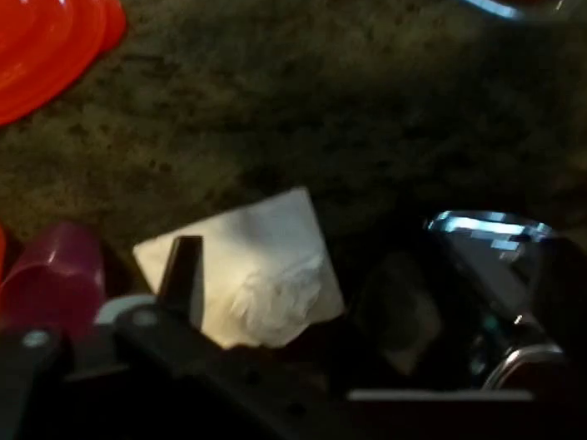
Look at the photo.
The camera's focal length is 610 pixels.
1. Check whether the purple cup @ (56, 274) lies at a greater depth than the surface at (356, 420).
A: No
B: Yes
B
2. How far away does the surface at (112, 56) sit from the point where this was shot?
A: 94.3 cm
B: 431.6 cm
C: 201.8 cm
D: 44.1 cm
D
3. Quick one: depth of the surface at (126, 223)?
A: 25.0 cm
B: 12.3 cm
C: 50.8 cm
C
